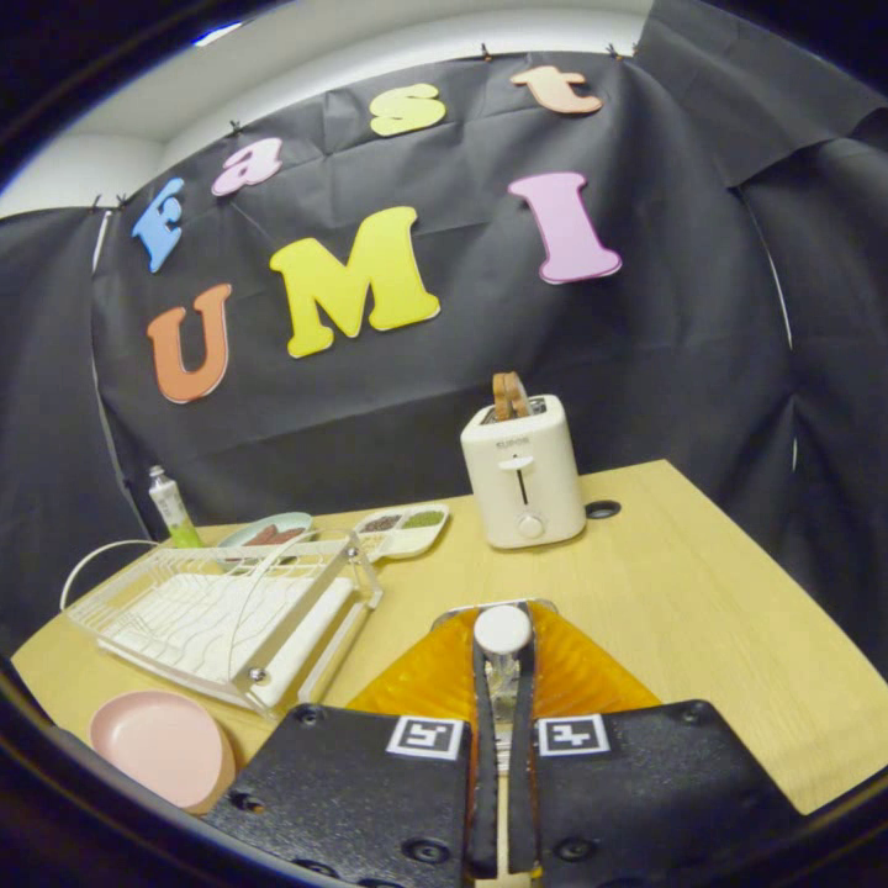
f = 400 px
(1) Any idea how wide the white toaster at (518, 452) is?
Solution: Best guess: 11.2 cm.
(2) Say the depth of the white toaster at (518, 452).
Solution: I'd say 40.0 cm.
